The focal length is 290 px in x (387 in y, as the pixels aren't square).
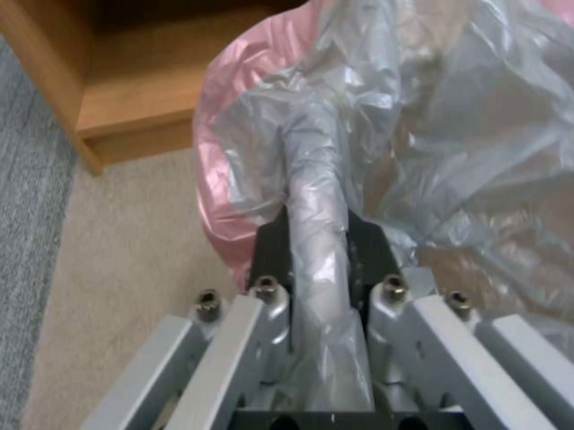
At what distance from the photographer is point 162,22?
515 mm

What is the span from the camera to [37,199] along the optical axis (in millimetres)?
442

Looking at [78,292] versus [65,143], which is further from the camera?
[65,143]

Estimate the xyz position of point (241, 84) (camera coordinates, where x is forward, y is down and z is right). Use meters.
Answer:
(0.136, -0.046, -0.021)

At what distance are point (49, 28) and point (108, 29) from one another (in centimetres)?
14.4

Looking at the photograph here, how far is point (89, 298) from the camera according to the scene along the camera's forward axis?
0.369m

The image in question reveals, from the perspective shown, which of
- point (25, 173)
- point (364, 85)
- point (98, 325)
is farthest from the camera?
point (25, 173)

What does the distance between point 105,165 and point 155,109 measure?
121 millimetres

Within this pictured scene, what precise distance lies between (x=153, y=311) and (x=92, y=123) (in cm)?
22.1

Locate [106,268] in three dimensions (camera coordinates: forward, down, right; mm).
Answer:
(387, 54, -242)

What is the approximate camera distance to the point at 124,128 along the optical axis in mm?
415

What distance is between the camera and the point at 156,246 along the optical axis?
1.316ft

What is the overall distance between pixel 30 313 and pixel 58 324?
43mm

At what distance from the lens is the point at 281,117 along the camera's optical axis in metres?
0.127

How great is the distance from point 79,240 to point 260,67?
398mm

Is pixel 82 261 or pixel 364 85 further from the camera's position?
pixel 82 261

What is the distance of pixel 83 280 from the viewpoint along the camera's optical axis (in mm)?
380

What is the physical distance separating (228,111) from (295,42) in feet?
0.134

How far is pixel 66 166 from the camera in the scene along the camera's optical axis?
46.9 centimetres

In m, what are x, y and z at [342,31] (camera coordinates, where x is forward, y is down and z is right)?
(0.136, -0.064, 0.026)

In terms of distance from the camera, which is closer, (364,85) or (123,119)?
(364,85)

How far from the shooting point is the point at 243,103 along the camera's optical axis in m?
0.132

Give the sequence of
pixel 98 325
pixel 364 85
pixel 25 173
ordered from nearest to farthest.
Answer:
pixel 364 85 → pixel 98 325 → pixel 25 173
